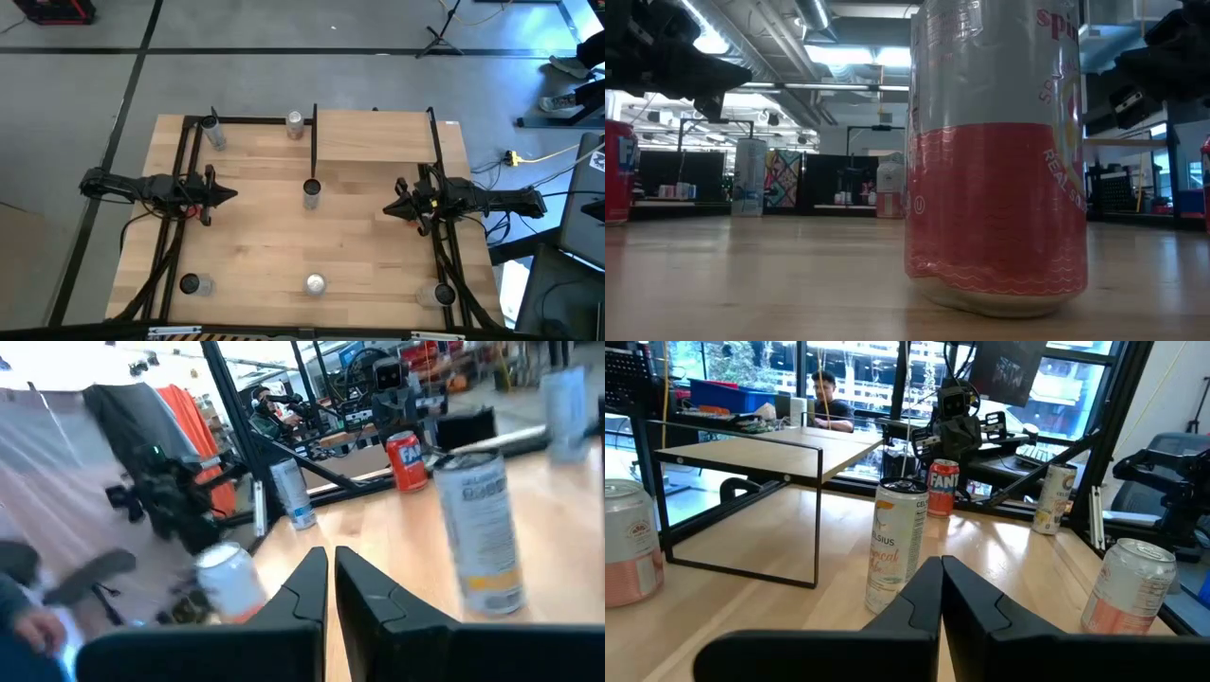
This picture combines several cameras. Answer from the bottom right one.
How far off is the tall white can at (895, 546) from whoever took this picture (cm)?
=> 32.1 centimetres.
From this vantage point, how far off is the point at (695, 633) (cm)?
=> 29.7 centimetres.
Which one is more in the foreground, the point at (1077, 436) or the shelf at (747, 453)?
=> The shelf at (747, 453).
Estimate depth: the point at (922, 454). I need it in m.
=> 0.597 metres.
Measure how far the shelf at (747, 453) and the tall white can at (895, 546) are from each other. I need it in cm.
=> 24.1 centimetres.
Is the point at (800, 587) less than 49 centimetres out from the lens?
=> Yes.
